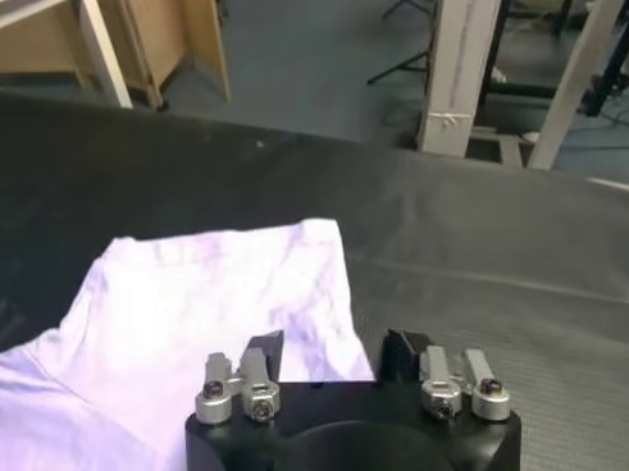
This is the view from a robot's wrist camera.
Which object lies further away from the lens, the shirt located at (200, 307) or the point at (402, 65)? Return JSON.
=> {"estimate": "point at (402, 65)"}
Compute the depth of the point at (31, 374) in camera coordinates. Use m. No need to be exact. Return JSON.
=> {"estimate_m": 0.21}
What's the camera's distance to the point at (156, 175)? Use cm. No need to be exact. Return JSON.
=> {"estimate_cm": 34}
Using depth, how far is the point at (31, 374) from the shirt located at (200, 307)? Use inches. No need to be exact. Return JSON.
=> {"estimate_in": 3}
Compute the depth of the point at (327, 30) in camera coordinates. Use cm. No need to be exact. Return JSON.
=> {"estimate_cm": 272}
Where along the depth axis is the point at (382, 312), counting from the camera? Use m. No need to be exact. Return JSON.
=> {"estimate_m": 0.24}
